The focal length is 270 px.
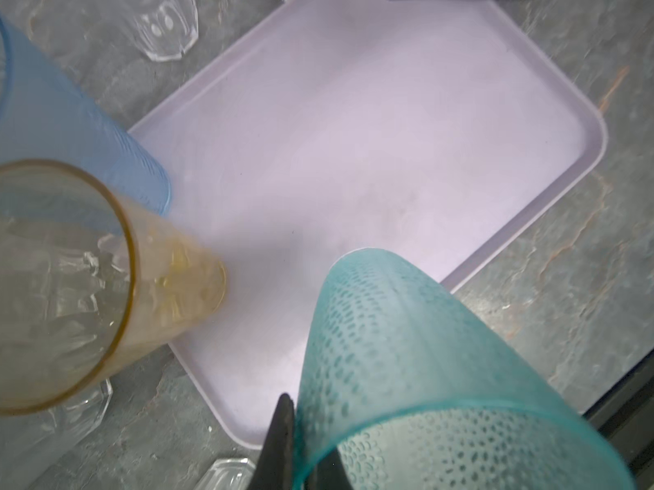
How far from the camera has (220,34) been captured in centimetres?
25.4

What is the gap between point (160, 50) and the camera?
24.9cm

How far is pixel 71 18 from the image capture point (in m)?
0.248

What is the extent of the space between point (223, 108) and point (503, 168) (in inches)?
9.84

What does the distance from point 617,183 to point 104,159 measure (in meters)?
0.386

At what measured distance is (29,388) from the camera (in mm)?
85

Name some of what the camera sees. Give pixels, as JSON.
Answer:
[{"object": "teal glass", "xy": [420, 339]}]

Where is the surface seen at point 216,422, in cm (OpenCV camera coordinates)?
(-9.1, 13.6, 21.5)

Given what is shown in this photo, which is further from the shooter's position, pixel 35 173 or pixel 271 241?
pixel 271 241

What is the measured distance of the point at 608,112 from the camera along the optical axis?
0.866ft

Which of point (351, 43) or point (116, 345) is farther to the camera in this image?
point (351, 43)

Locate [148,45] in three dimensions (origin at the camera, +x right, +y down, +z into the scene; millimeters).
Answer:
(-172, -180, 249)

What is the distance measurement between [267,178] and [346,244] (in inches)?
3.44

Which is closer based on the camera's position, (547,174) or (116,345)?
(116,345)

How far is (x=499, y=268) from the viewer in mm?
243

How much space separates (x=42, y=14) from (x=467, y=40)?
0.409m

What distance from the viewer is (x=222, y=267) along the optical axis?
22.2cm

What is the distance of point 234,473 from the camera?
20.9 centimetres
